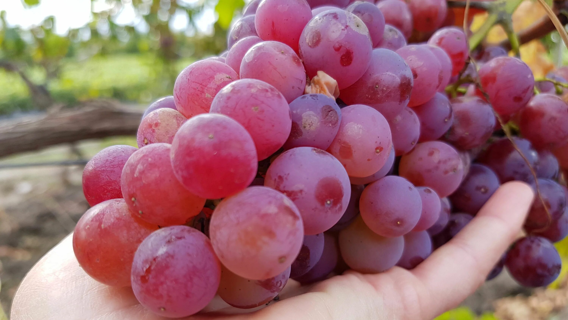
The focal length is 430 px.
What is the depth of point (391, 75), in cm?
13.8
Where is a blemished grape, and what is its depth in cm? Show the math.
Pixel: (257, 232)
Edges: (209, 229), (303, 236)
Apparent span = sqrt((303 - 209)**2 + (236 - 229)**2) = 94 px
True span ~ 2.3 cm
Depth = focal length * true span / apparent span = 430 * 2.3 / 94 = 10.5 cm
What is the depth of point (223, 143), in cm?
10.3
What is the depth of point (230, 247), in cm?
10.3
